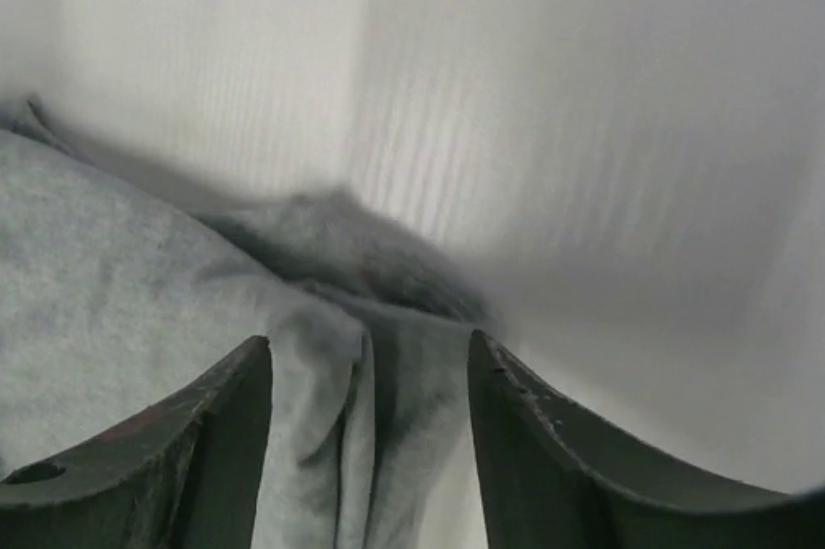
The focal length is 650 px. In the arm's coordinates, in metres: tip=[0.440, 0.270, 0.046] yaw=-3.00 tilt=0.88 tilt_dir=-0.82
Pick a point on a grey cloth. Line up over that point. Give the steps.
Grey cloth: at (86, 298)
Spot straight below the gripper: (399, 336)
Gap right in the picture: about -0.120 m
Gap up in the picture: about -0.006 m (measured in the arm's xy plane; from this camera angle, the point appears above the landing spot)
Picture right, in the arm's axes = (cos(yaw), sin(yaw)) = (cos(-3.00), sin(-3.00)) = (-0.990, -0.141)
Picture up, in the arm's axes = (-sin(yaw), cos(yaw)) = (0.141, -0.990)
Move = gap right * picture right + gap up * picture up = -0.120 * (-0.990, -0.141) + (-0.006) * (0.141, -0.990) = (0.118, 0.023) m
Goal = tip + move = (0.440, 0.270) + (0.118, 0.023) = (0.558, 0.293) m
Distance to move = sqrt(0.118^2 + 0.023^2) = 0.120 m
Already lined up (within 0.02 m)? 0.120 >= 0.02, so no
